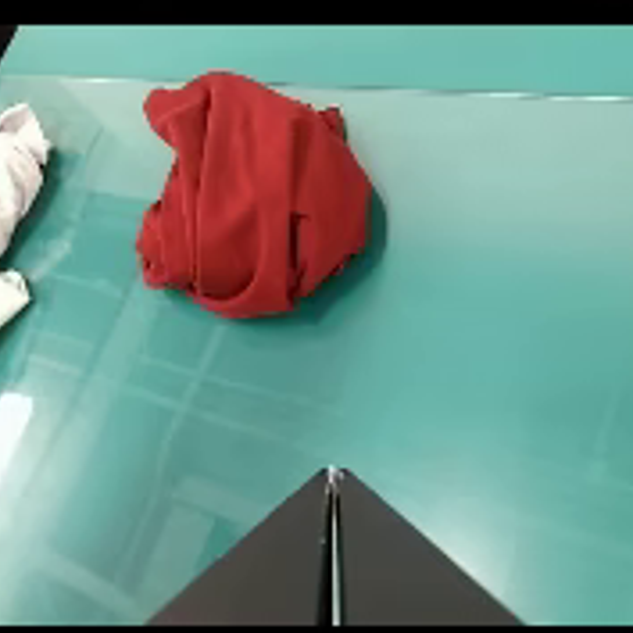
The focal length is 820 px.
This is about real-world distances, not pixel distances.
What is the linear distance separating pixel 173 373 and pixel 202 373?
29 millimetres

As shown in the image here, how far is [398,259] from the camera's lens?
2.076ft

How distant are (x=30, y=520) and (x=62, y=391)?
0.387 ft

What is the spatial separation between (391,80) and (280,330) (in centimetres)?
24.3

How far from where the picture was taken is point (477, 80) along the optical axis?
0.679 m

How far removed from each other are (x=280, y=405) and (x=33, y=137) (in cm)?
49.3

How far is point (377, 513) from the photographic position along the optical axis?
0.467 ft

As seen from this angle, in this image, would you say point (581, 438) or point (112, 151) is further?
point (112, 151)

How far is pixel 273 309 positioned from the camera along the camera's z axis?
607 mm

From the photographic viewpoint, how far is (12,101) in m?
0.975

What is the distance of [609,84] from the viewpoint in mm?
623

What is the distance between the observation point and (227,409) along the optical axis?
0.640 m

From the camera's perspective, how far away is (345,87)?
2.435 feet

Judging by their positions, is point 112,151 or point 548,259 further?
point 112,151

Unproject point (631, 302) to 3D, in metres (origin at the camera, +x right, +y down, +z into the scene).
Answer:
(0.203, -0.009, 0.539)

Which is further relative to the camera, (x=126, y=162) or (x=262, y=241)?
(x=126, y=162)

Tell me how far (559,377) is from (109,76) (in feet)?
2.018

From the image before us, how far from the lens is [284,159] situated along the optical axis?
57.5 cm

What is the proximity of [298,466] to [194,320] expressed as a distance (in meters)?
0.178

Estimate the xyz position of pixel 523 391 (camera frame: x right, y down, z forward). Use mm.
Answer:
(136, 50, 541)

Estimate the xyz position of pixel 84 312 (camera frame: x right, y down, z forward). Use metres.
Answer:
(-0.218, -0.003, 0.764)
